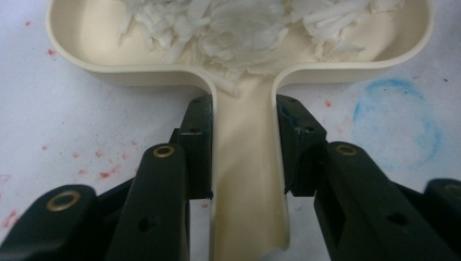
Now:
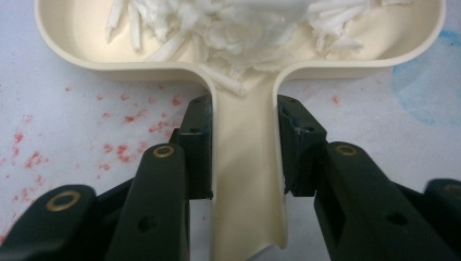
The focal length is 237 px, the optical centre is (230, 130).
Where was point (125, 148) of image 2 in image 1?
hidden
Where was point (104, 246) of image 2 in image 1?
on the gripper
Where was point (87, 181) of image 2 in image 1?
hidden
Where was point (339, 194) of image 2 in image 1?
on the gripper
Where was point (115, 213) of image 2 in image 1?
on the gripper
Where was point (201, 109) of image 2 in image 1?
on the gripper
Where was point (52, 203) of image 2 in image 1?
on the gripper
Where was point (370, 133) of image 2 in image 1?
hidden
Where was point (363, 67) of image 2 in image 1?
moved
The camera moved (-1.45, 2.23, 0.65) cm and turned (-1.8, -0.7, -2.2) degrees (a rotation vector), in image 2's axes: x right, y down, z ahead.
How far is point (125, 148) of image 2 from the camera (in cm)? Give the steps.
Same point in image 1: hidden, so can't triangulate
Depth ≈ 11.5 cm
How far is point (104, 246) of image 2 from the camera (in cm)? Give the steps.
Same point in image 1: it moves with the camera, so can't triangulate
Depth ≈ 5.5 cm
